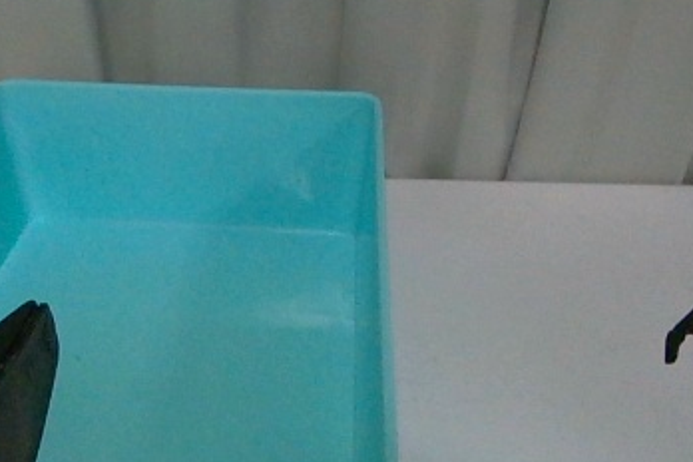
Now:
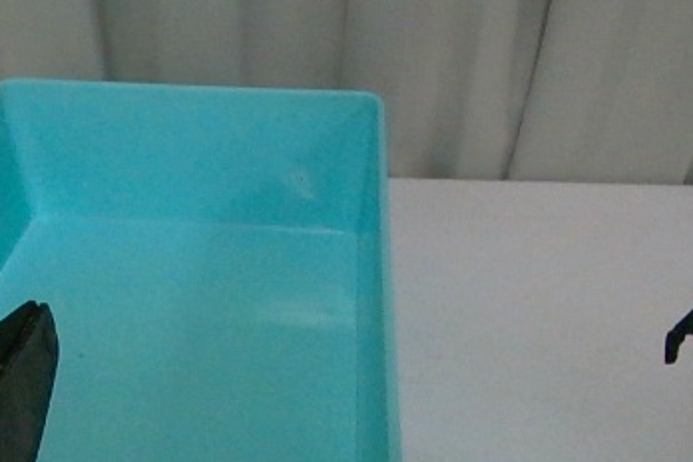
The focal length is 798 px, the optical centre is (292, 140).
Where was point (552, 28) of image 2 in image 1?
[550, 28]
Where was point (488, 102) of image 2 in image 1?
[486, 102]
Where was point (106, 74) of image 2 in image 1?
[103, 75]
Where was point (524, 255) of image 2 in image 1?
[523, 256]
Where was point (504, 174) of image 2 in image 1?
[503, 174]
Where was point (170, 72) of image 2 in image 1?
[167, 73]
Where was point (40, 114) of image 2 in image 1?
[38, 116]
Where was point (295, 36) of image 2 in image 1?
[293, 37]
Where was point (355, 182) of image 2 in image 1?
[353, 182]
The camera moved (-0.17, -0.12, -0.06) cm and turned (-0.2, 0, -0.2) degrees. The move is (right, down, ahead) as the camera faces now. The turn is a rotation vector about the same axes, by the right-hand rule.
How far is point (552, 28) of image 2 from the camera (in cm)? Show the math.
In image 1: (550, 28)
Lens distortion: small
Without the rotation = (550, 28) rotated by (0.2, 0, 0.2) degrees = (551, 26)
Parallax in y = 26 − 28 = -2 px, too small to triangulate
Depth ≈ 50.6 cm
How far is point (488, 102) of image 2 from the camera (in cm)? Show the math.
In image 1: (486, 102)
Lens distortion: small
Without the rotation = (486, 102) rotated by (0.2, 0, 0.2) degrees = (486, 100)
Parallax in x = 486 − 488 = -2 px, too small to triangulate
Depth ≈ 54.5 cm
